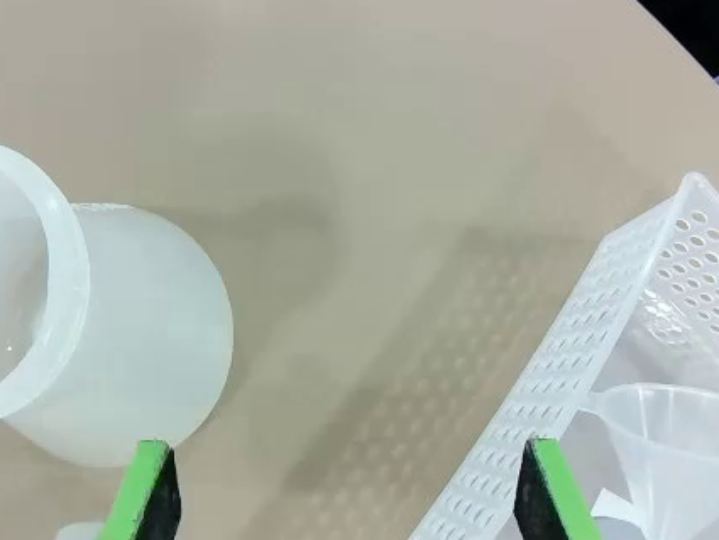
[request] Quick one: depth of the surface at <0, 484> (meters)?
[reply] 0.22 meters
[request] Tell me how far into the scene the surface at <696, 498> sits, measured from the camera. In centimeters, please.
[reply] 30 centimeters
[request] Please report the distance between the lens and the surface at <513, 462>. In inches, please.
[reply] 8 inches
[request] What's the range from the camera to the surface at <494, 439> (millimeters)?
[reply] 255 millimeters
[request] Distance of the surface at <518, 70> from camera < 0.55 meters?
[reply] yep
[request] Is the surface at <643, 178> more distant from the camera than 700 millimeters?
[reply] nope
